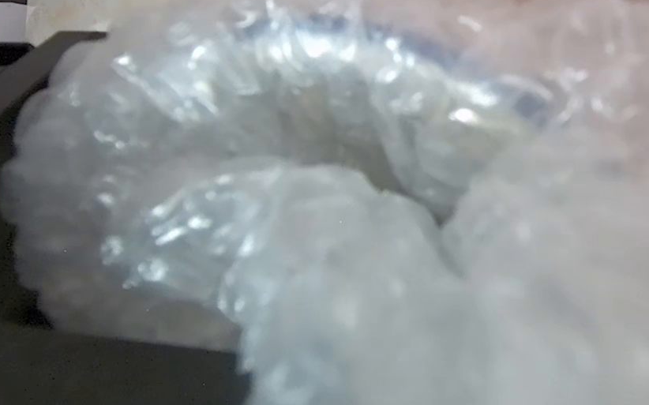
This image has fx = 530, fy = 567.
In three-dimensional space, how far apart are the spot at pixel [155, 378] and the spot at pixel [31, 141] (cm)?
4.8 cm.
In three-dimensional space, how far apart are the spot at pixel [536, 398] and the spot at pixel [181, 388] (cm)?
4.8 cm.
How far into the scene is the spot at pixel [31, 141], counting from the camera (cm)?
10.8 cm.
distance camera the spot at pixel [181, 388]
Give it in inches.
3.3 in.
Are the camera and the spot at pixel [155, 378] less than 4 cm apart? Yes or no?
No.
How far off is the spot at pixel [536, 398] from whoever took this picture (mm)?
56 mm.
